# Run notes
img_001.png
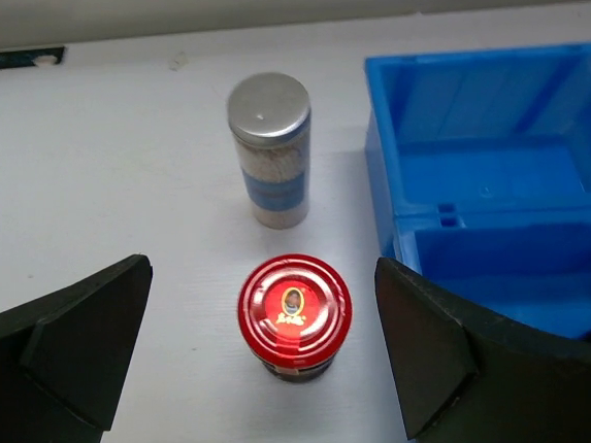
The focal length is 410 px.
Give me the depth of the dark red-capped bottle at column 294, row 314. About 22.8 cm.
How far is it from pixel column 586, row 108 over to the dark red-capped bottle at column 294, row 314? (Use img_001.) About 36.8 cm.
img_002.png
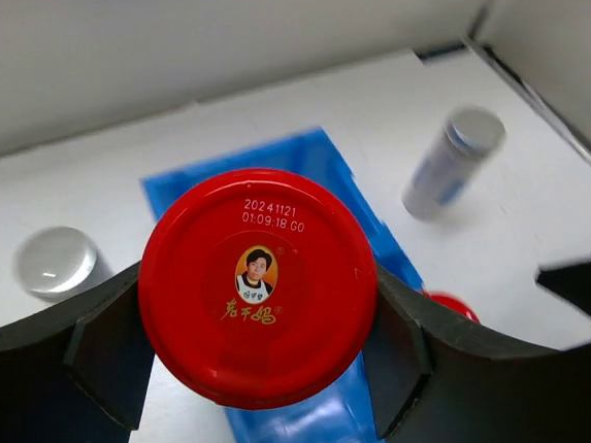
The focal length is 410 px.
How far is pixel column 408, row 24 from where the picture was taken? About 69.3 cm.
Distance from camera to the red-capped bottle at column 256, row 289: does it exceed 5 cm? Yep.
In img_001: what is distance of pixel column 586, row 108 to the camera About 40.2 cm.
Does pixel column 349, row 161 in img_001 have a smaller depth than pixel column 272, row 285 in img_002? Nope.
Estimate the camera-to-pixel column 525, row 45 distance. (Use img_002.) About 76.2 cm.
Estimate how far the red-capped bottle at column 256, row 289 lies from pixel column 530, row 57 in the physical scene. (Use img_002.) About 85.1 cm.
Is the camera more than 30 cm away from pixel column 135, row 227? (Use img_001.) Yep.
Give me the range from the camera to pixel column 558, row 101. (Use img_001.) About 39.2 cm.
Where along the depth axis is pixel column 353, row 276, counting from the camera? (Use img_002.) About 11.2 cm.
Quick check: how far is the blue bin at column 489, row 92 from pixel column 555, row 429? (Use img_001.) About 37.6 cm.
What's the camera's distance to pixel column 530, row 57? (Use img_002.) About 76.1 cm.
